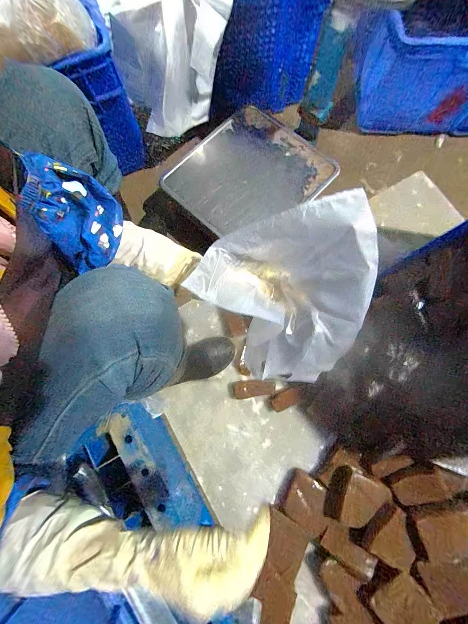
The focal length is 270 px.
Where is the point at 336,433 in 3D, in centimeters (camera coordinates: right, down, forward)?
(22.9, 27.1, 59.9)

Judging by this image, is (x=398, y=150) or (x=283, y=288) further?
(x=398, y=150)

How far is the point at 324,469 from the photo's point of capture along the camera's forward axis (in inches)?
23.25

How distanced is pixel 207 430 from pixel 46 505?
0.38 metres

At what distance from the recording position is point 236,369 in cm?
66.1

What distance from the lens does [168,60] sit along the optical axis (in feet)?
1.93

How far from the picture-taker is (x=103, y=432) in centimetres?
51.0

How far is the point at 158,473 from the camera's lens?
492mm

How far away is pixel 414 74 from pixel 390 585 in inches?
43.69

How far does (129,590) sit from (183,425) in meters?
0.28

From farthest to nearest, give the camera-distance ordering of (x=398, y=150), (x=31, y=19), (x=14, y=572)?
(x=398, y=150)
(x=31, y=19)
(x=14, y=572)

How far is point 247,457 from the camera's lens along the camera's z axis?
2.051 ft

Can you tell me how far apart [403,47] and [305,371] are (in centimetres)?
76.8

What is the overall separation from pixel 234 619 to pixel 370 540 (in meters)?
0.29

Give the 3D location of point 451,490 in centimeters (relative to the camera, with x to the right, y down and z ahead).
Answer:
(42.0, 34.5, 51.8)

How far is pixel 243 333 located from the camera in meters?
0.67

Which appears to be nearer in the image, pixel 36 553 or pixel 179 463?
pixel 36 553

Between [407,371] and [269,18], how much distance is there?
0.83 m

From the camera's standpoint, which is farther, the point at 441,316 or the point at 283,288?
the point at 441,316

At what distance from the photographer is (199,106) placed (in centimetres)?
70.5

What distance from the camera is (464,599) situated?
0.51 meters

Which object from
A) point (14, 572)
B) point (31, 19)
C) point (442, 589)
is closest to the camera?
point (14, 572)

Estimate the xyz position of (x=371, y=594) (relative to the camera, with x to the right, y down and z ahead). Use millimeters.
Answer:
(260, 532, 507)
